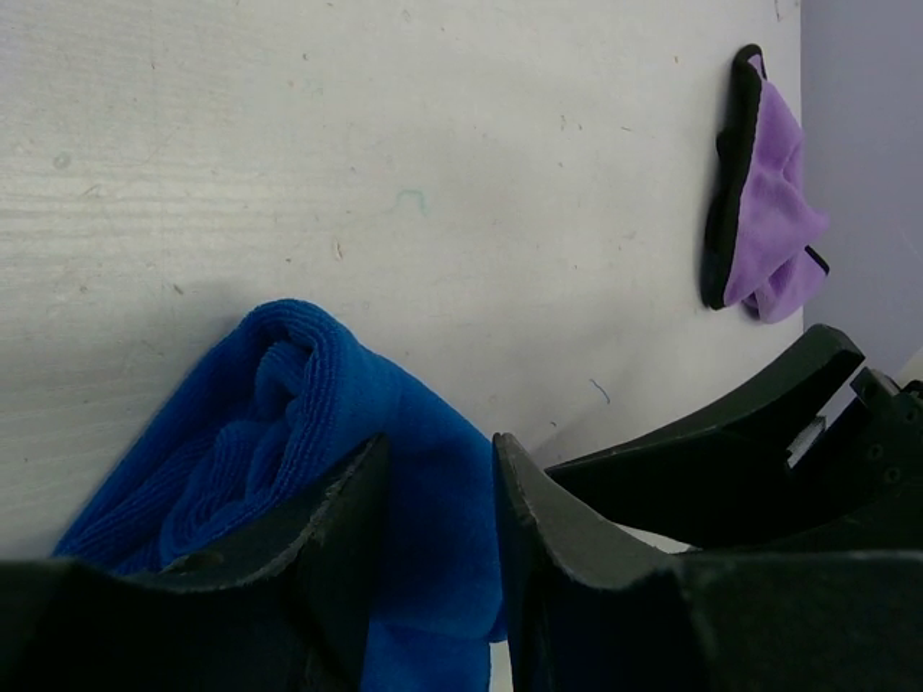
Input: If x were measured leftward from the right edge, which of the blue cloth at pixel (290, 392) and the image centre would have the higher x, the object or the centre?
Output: the object
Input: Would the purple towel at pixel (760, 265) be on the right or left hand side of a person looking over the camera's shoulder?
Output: right
